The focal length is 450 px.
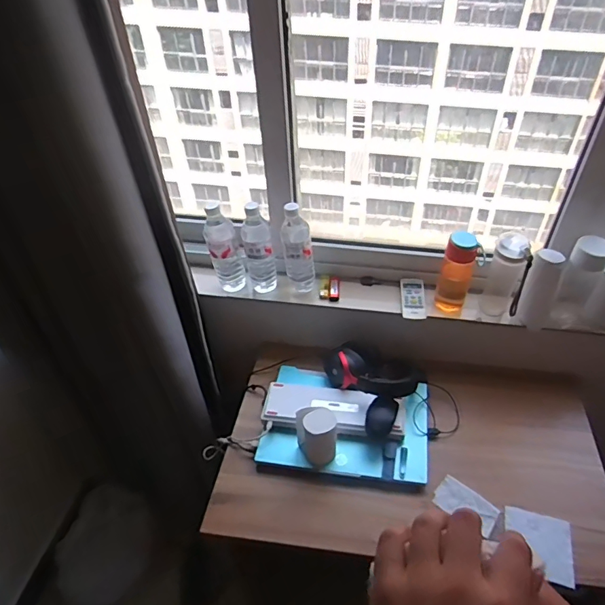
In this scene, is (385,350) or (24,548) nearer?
(385,350)

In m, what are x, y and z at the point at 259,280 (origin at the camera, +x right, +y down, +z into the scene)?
(-0.101, -0.054, 1.128)

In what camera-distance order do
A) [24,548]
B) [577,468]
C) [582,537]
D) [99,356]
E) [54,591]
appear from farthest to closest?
[54,591], [24,548], [99,356], [577,468], [582,537]

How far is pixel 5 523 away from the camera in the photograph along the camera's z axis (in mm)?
1194

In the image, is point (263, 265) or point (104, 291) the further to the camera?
point (263, 265)

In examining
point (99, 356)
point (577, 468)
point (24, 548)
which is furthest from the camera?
point (24, 548)

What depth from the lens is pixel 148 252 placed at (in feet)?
2.906

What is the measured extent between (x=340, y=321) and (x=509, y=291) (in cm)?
40.6

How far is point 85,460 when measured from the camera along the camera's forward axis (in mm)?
1330

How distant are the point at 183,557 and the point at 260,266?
91.3 centimetres

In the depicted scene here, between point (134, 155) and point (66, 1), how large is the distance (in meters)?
0.210

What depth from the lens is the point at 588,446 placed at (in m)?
0.982

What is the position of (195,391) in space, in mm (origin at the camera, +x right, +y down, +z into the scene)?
(-262, 224, 1170)

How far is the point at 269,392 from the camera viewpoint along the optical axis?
41.45 inches

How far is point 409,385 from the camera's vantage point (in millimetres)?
1030

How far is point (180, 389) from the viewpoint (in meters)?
1.130

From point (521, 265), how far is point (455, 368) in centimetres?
28.9

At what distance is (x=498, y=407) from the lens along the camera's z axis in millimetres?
1039

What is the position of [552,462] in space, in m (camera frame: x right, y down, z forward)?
(0.561, 0.359, 0.966)

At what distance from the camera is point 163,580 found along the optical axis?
1.406 metres

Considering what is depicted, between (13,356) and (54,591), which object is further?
(54,591)

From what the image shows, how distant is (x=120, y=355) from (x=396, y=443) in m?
0.657

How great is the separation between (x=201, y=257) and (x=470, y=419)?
0.733 metres
